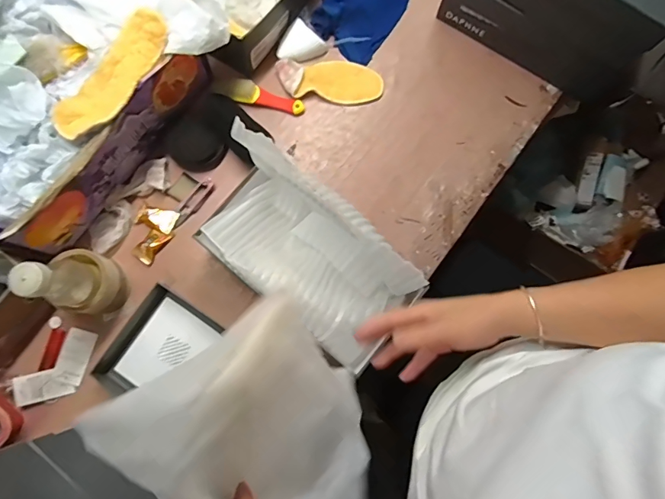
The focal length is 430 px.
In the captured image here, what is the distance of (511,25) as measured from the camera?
68.5 centimetres

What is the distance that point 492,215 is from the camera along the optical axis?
1110 millimetres

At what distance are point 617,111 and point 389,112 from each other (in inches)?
28.54

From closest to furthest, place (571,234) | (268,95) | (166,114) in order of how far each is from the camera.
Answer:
(166,114) → (268,95) → (571,234)

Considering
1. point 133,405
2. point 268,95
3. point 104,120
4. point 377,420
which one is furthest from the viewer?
point 377,420

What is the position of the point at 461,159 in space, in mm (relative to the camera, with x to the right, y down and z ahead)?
(206, -145, 701)

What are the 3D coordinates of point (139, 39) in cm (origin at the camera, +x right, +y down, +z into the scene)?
(-26.2, -28.4, 56.1)

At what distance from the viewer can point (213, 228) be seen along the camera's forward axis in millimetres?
572

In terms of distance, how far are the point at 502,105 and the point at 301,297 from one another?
47.4 centimetres

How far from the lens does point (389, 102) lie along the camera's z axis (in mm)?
727

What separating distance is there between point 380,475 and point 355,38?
105.7 cm

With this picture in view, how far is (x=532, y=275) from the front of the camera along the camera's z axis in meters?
1.146

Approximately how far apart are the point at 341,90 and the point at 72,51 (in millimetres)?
408

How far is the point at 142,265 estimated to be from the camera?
2.132ft

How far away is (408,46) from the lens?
74.2cm

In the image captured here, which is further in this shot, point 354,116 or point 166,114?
point 354,116

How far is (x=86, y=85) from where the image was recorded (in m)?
0.561

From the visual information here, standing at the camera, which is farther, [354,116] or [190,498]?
[354,116]

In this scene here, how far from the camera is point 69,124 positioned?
21.17 inches

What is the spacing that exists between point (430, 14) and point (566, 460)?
733 millimetres

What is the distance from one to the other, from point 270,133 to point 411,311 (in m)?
0.390

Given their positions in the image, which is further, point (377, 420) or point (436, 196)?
point (377, 420)

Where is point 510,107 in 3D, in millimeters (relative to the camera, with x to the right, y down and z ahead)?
(296, -238, 731)
